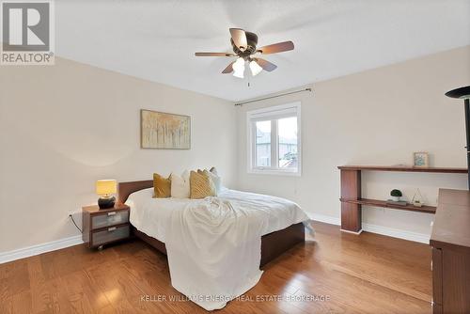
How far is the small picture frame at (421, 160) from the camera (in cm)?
292.7
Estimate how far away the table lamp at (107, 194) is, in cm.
294.7
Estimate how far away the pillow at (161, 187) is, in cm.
320.1
